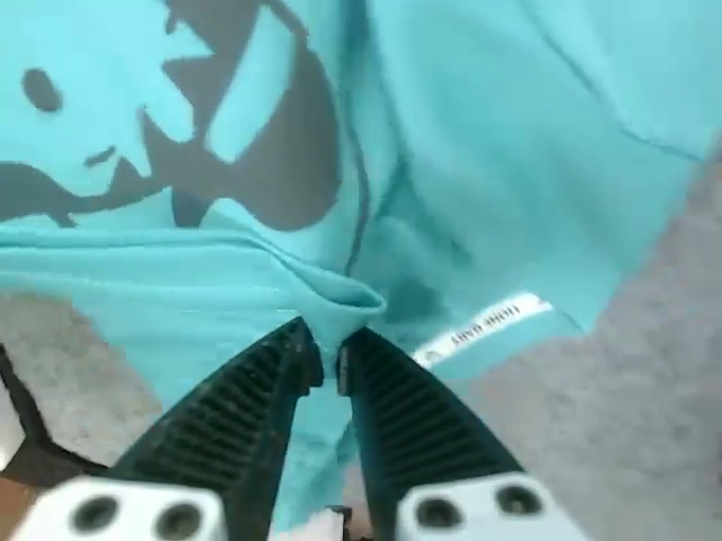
the white sewn-in label located at (484, 326) distance from lens (centimetres) ... 17.6
the point at (631, 63) distance from lens (centimetres) ... 13.0
the point at (440, 339) distance from lens (centimetres) ... 18.0
